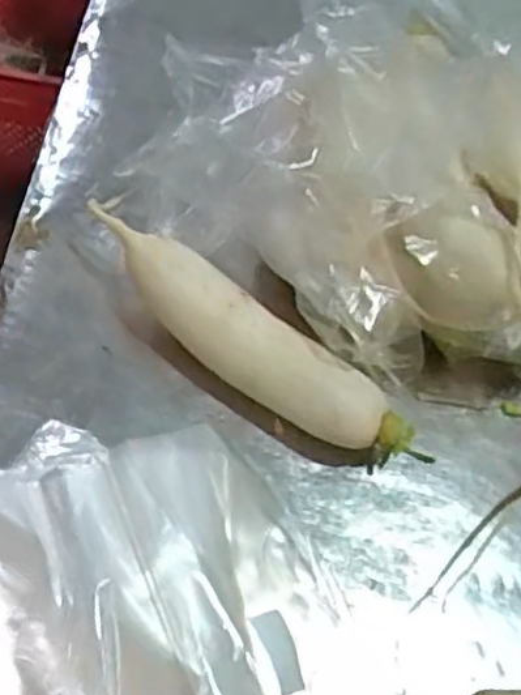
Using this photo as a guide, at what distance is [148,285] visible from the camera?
610 millimetres

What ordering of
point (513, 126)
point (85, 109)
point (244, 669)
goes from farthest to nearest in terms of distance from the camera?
1. point (85, 109)
2. point (513, 126)
3. point (244, 669)

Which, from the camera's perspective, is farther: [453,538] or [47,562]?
[453,538]

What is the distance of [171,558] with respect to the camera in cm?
44.9

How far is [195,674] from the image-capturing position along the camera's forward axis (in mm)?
416

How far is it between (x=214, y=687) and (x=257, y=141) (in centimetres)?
36.6

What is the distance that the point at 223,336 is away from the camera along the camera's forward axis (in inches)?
23.25

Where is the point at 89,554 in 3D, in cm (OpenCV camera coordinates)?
(-10.4, 12.6, 45.5)

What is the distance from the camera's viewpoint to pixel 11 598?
16.94 inches

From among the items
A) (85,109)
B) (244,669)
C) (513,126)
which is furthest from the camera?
(85,109)

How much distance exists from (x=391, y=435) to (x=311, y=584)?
118 millimetres

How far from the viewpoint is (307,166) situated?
0.555 m

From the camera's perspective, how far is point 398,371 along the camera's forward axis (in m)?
0.596

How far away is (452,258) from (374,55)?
151 mm

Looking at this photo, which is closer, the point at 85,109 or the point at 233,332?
the point at 233,332

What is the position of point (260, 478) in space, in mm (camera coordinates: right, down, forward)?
(-1, 96, 562)

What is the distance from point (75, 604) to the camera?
0.435 metres

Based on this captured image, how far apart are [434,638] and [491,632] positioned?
1.56 inches

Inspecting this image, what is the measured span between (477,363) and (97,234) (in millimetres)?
323

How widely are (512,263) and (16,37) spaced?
168.8 cm

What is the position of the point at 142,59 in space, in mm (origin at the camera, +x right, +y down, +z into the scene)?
(-117, -270, 790)

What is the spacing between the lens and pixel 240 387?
1.943ft

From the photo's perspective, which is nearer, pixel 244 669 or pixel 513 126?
pixel 244 669
